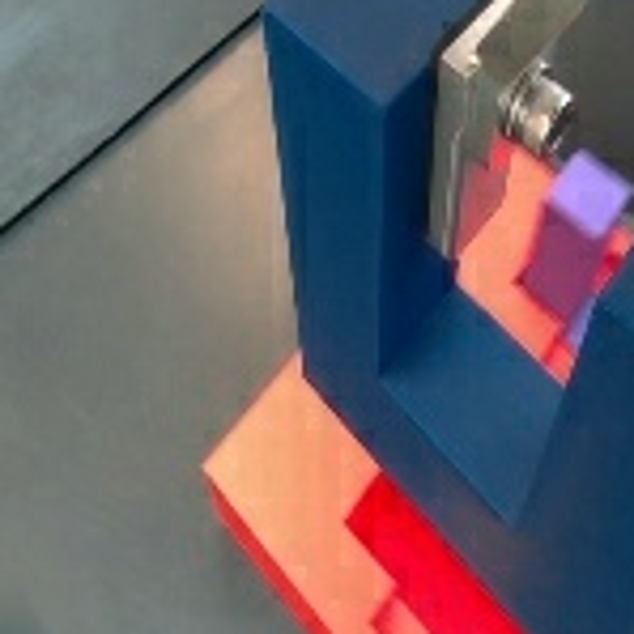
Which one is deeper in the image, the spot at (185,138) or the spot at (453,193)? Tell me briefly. The spot at (185,138) is the more distant one.
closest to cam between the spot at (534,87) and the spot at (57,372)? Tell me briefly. It looks like the spot at (534,87) is nearer.
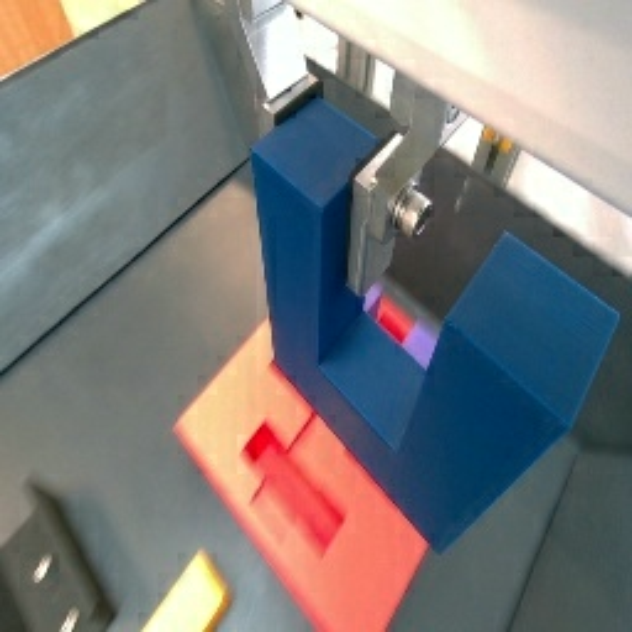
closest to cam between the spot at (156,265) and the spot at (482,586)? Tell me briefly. It looks like the spot at (482,586) is nearer.
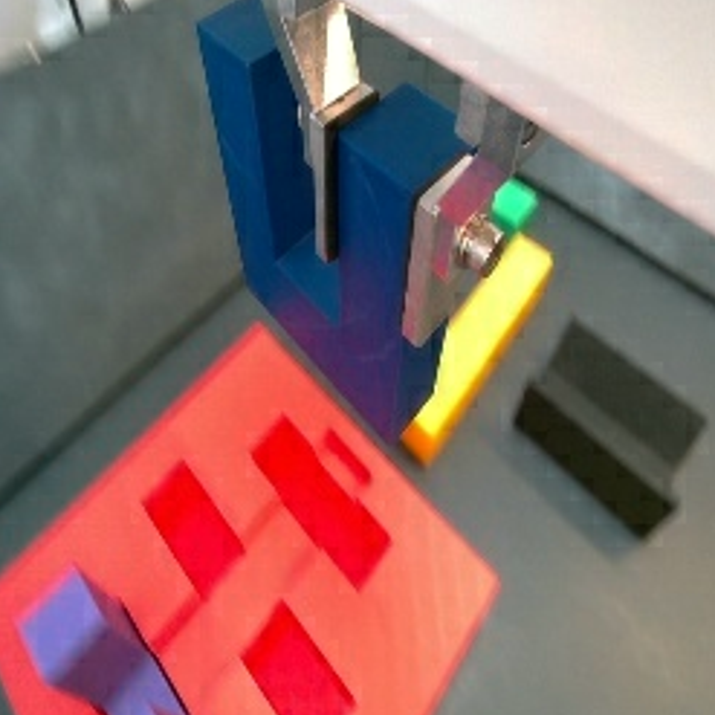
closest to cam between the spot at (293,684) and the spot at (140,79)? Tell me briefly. It looks like the spot at (293,684) is nearer.
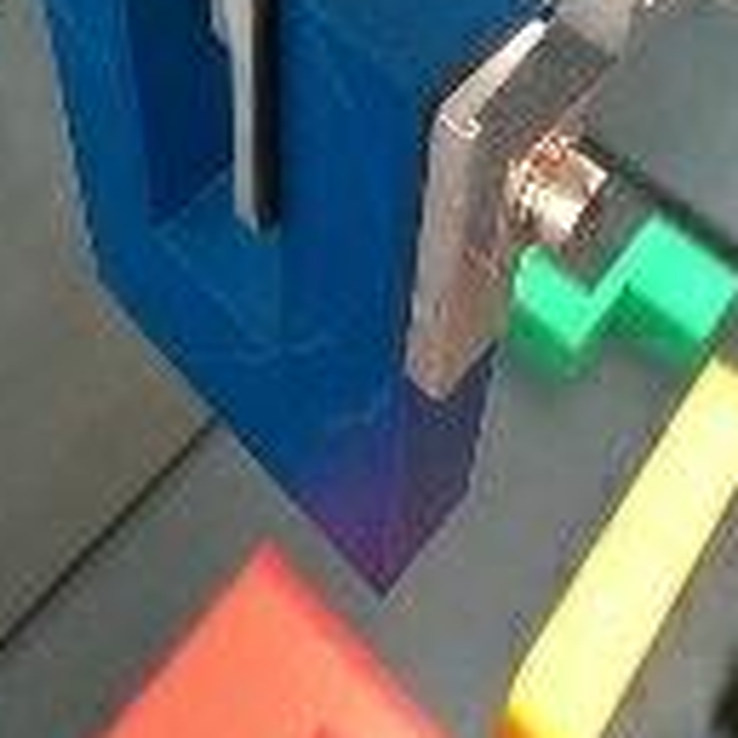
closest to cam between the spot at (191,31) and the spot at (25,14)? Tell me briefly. It looks like the spot at (191,31) is nearer.
